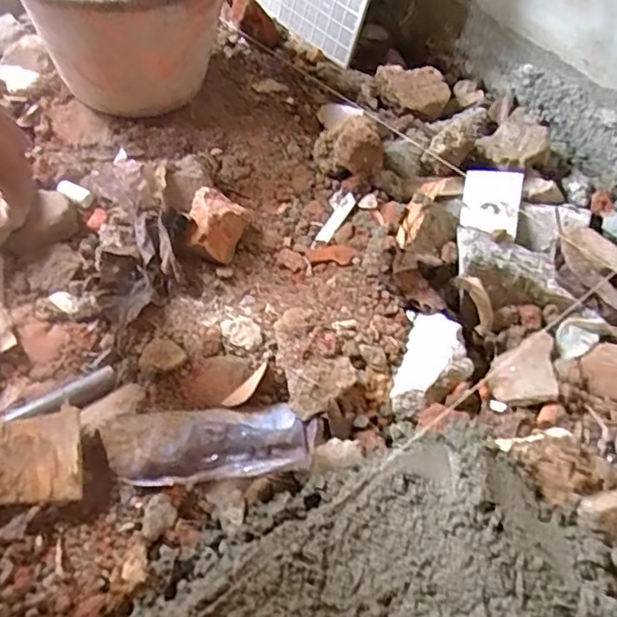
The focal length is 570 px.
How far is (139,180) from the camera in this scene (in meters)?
0.613

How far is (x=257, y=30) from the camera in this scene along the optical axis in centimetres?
82.1

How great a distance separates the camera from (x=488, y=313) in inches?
23.59

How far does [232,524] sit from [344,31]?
672 millimetres

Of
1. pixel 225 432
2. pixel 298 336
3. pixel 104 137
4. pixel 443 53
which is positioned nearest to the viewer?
pixel 225 432

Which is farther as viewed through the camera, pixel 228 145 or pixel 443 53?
pixel 443 53

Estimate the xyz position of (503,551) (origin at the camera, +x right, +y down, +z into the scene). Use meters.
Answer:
(0.141, 0.175, 0.423)

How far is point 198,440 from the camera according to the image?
0.486m

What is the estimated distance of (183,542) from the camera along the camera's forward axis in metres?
0.465

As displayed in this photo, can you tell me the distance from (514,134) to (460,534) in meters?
0.496

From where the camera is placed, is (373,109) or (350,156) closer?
(350,156)

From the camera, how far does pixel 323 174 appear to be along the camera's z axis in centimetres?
68.8

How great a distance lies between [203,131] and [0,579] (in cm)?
54.5

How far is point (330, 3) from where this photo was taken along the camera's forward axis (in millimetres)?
792

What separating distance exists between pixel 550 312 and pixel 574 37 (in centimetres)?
37.3

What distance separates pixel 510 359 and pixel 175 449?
32.6cm

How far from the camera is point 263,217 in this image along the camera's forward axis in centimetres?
65.4

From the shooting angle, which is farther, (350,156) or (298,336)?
(350,156)

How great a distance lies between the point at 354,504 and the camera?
1.441ft

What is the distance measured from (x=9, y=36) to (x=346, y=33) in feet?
1.648

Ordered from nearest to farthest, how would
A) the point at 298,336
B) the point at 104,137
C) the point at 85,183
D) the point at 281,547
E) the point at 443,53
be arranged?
1. the point at 281,547
2. the point at 298,336
3. the point at 85,183
4. the point at 104,137
5. the point at 443,53

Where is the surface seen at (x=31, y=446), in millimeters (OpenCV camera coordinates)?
(-225, 111, 472)

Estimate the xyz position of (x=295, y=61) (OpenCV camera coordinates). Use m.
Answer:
(-0.019, -0.365, 0.819)
